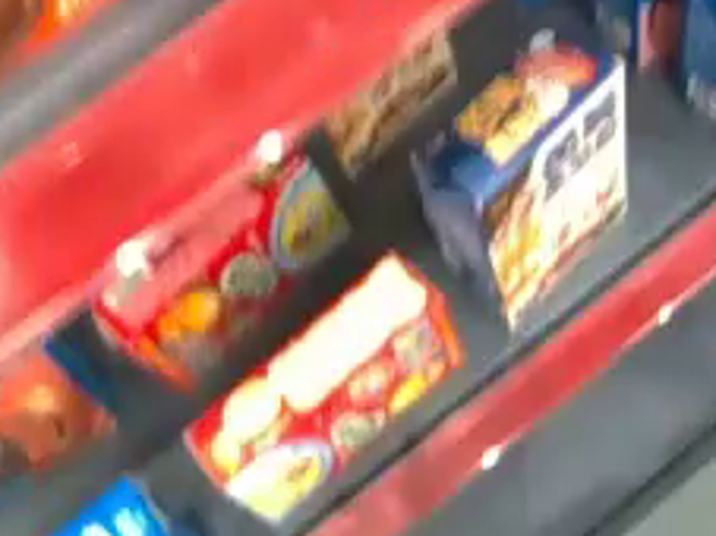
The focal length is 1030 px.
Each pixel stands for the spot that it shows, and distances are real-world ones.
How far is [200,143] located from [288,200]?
1.035 feet

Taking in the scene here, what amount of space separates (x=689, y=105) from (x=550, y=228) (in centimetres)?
14.6

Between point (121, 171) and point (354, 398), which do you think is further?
point (354, 398)

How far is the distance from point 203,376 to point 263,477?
95mm

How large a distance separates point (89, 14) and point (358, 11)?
0.061 m

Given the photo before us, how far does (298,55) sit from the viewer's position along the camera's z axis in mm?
232

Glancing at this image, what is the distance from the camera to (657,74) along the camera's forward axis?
1.999 ft

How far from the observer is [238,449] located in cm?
48.6

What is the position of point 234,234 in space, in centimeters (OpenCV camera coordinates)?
(-6.4, -1.8, 53.3)

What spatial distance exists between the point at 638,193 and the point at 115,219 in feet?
1.356

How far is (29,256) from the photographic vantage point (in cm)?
22.3

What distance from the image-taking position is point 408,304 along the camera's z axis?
0.496 metres

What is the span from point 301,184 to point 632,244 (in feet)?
0.598

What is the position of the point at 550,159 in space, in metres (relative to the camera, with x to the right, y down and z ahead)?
(0.084, -0.049, 0.464)

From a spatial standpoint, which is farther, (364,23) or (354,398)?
(354,398)

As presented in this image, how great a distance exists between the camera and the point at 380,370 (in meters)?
0.507

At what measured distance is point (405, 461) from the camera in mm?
551

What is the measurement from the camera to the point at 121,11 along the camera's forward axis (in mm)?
220

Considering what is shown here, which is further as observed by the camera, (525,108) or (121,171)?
(525,108)

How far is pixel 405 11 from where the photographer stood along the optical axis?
0.241m

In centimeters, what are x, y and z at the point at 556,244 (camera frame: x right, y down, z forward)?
(10.0, -1.3, 53.8)
